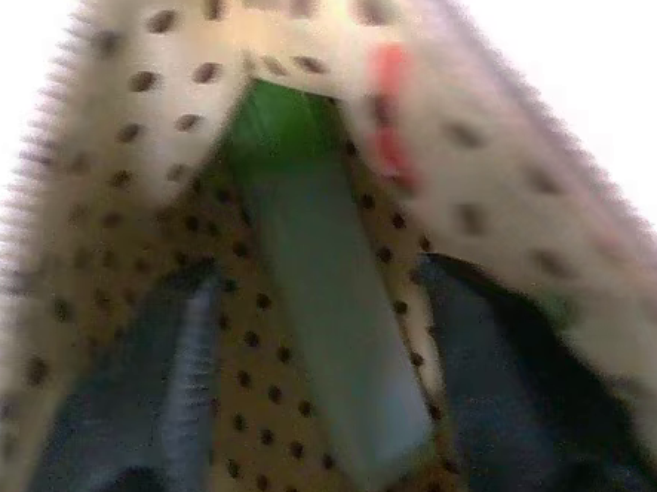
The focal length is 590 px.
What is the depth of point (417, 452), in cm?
11.7
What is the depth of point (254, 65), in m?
0.099
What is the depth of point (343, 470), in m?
0.122
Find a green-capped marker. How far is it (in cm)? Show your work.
Location: (282, 145)
Edges: (281, 297), (376, 267)
Apparent size = √((376 - 281)² + (297 - 267)²) = 100 px
Actual size ≈ 2.0 cm
Depth = focal length · actual size / apparent size = 590 · 2.0 / 100 = 11.8 cm
